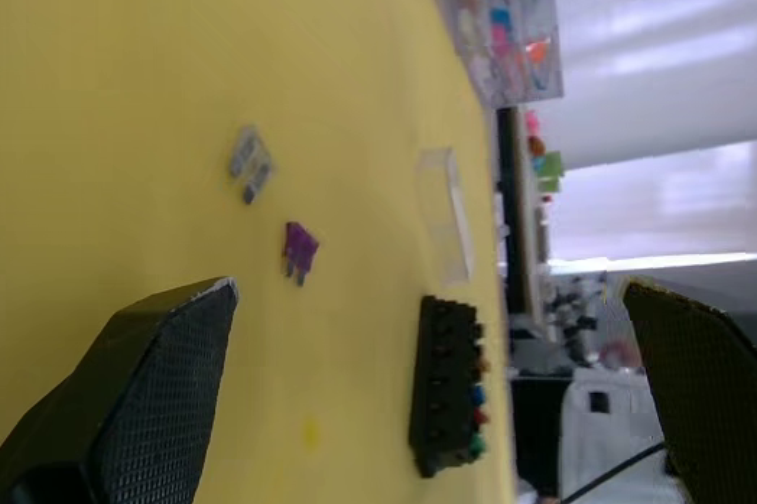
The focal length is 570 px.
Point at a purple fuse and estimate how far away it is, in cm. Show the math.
Location: (299, 250)
Edges: (297, 280), (303, 228)
Span in pixels = √((303 - 297)² + (280 - 228)²) = 52 px
Real span ≈ 1.8 cm
Depth = focal length · real span / span in pixels = 570 · 1.8 / 52 = 19.7 cm
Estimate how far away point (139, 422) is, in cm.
6.5
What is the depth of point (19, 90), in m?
0.10
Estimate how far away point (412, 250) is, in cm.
34.7
